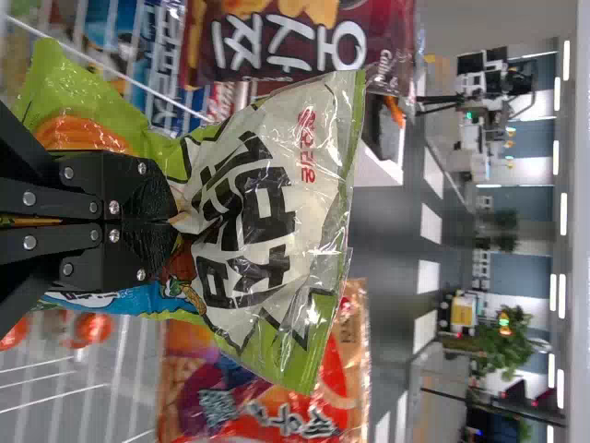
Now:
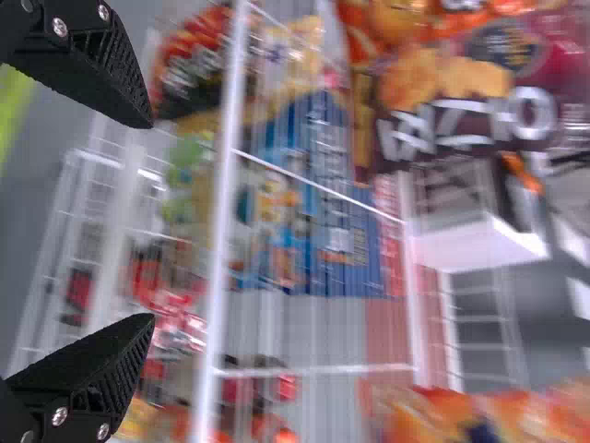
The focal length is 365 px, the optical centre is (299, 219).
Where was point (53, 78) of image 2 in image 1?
on the gripper
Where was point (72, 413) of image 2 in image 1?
on the gripper
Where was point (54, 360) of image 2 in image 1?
on the gripper
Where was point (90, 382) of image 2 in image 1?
on the gripper
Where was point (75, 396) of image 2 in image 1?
on the gripper
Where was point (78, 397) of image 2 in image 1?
on the gripper
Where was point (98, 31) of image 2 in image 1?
on the gripper
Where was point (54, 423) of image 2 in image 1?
on the gripper
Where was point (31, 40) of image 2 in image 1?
on the gripper
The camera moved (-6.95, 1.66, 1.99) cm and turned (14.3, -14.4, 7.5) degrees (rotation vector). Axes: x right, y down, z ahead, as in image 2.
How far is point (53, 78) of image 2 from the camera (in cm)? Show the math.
In image 1: it moves with the camera, so can't triangulate
Depth ≈ 10.5 cm
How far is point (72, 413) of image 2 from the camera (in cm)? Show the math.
In image 1: it moves with the camera, so can't triangulate
Depth ≈ 10.0 cm
